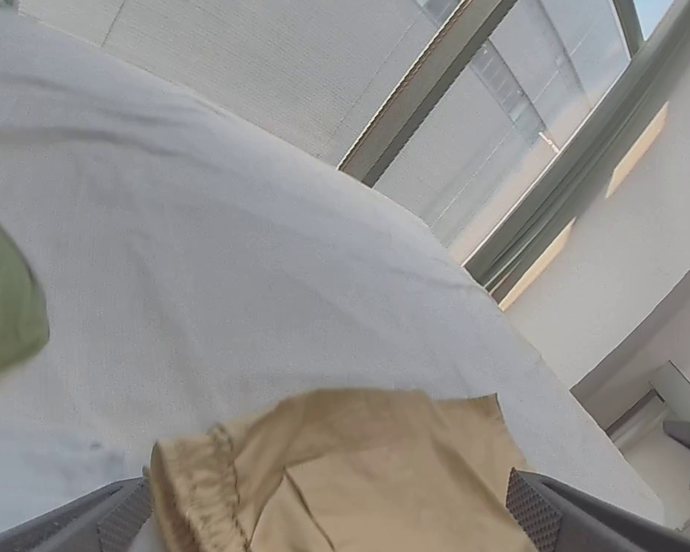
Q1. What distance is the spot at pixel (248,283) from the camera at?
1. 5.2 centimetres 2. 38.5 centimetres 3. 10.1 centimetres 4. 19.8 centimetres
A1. 2

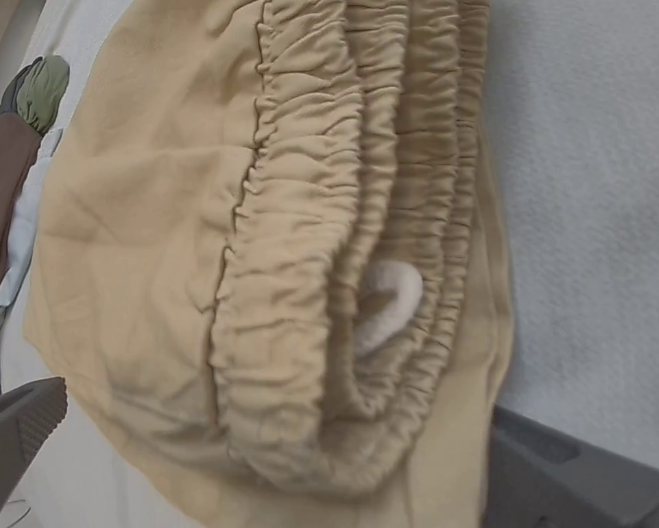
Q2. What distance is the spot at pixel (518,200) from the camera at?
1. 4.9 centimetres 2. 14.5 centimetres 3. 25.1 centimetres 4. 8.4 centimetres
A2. 4

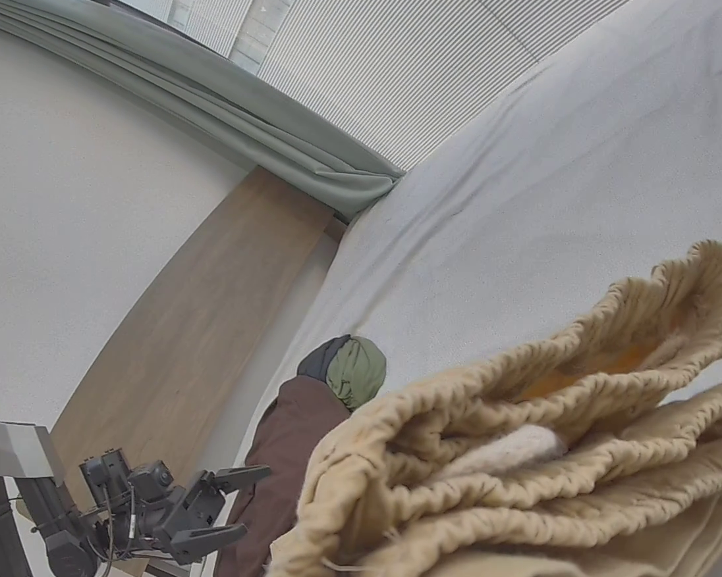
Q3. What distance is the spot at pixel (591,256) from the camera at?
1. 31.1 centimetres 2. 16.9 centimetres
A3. 1

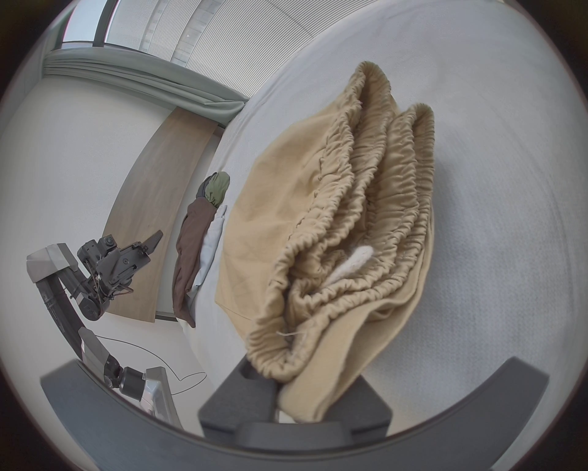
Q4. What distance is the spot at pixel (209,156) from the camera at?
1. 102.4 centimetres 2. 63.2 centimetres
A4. 1

